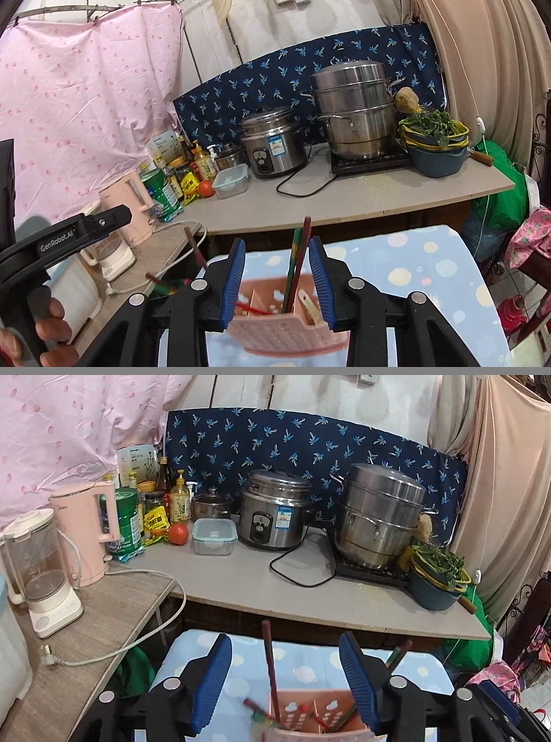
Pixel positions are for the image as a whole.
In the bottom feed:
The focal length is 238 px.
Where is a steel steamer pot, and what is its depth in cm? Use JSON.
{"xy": [380, 517], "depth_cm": 65.9}
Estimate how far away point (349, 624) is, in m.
0.577
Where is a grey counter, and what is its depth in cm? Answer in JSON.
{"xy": [284, 594], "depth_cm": 63.6}
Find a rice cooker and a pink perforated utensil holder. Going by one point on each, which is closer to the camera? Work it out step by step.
Rice cooker: pixel (274, 513), depth: about 75.5 cm
Pink perforated utensil holder: pixel (314, 740), depth: about 22.8 cm
Depths: 22.8 < 75.5
Closer: pink perforated utensil holder
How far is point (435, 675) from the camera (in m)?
0.480
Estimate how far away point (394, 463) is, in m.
0.892
